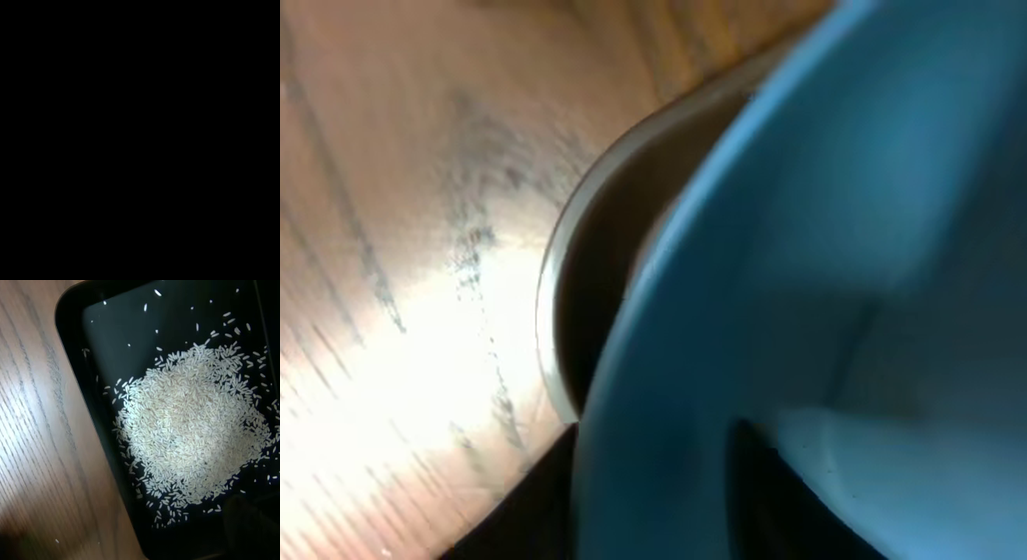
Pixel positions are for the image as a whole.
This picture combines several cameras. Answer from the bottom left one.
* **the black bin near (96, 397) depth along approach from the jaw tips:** 6.4 inches
